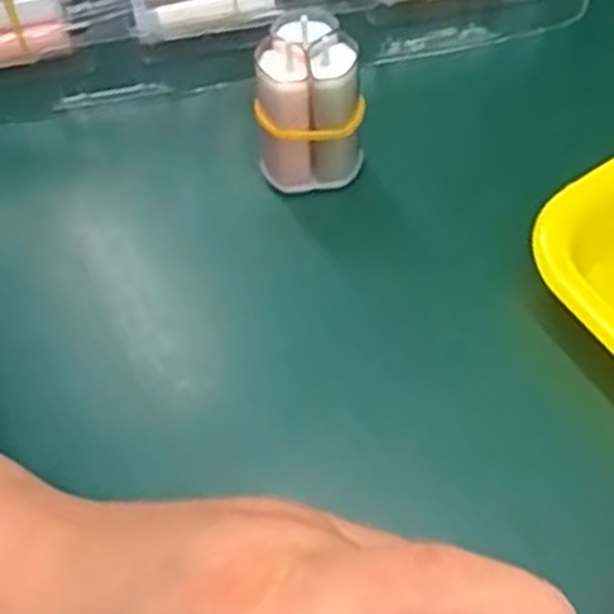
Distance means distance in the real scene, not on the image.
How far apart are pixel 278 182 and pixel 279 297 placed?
47 millimetres

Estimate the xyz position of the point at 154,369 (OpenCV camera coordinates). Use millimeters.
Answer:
(-54, 22, 324)

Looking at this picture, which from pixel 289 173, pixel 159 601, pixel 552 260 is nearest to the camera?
pixel 159 601

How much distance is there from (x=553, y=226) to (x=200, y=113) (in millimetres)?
156

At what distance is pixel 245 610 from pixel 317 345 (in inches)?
5.57

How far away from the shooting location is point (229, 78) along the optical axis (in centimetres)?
38.2

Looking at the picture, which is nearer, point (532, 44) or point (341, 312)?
point (341, 312)

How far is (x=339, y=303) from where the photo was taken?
330 millimetres

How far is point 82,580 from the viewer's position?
212 mm

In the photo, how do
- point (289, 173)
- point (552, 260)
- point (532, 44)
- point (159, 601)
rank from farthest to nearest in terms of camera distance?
point (532, 44)
point (289, 173)
point (552, 260)
point (159, 601)

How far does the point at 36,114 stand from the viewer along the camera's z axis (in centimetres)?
37.4

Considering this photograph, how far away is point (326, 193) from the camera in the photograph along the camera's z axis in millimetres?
352

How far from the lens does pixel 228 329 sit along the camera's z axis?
1.084 feet

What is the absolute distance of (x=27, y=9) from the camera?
1.200 feet

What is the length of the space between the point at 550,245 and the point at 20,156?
21.3 cm

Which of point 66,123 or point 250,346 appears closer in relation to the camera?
point 250,346

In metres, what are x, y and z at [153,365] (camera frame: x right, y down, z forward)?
(-0.055, 0.021, 0.324)

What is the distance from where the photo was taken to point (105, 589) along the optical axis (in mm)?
207

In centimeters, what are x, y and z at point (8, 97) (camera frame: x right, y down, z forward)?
(-12.8, -8.9, 38.0)

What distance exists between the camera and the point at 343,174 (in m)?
0.349

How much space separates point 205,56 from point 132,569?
9.58 inches

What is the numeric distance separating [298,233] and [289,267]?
0.016 m

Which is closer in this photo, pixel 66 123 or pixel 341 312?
pixel 341 312
